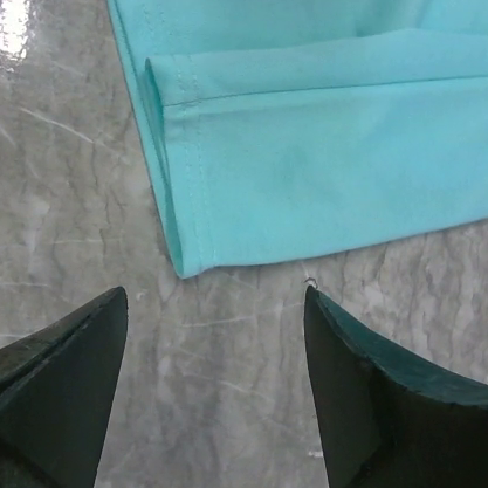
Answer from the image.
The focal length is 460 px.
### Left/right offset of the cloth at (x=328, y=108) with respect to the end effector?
It's 2.0 in right.

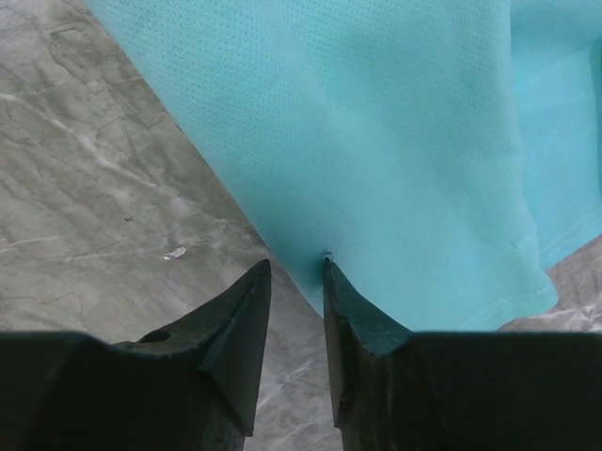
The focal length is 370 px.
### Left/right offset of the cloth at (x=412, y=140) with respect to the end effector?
It's 1.7 in right.

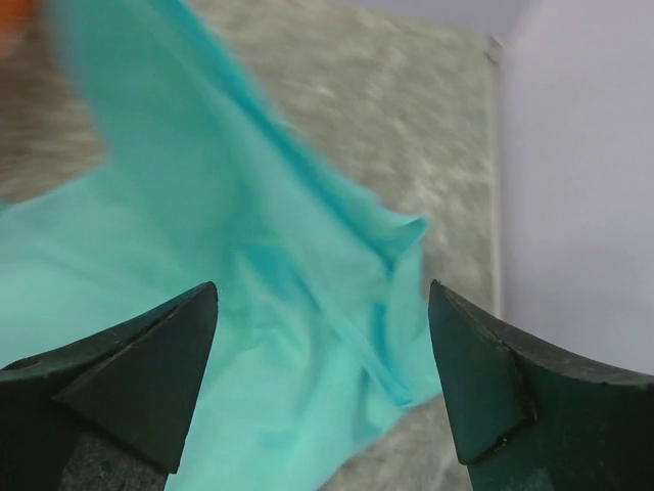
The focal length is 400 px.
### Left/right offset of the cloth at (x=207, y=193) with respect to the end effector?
It's 4.8 in left.

